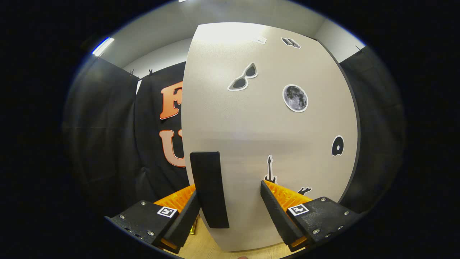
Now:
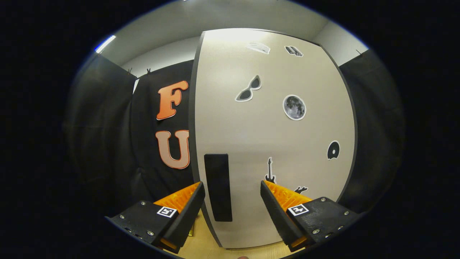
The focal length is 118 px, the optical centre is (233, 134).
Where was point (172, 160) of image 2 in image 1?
[176, 159]
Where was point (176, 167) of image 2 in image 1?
[180, 165]
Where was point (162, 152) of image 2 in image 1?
[166, 151]
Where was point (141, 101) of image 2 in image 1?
[145, 102]
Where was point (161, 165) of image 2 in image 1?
[165, 164]
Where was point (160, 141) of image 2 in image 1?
[163, 140]
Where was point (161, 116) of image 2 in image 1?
[165, 116]
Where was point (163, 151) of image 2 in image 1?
[167, 150]
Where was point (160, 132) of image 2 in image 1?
[163, 131]
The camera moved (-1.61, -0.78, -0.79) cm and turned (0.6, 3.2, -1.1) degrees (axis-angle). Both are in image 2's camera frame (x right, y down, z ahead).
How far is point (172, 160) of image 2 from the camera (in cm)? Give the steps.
In image 1: (176, 159)
Lens distortion: too large to triangulate
Depth ≈ 61.5 cm
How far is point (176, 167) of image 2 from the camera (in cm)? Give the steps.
In image 1: (180, 165)
Lens distortion: too large to triangulate
Depth ≈ 61.4 cm
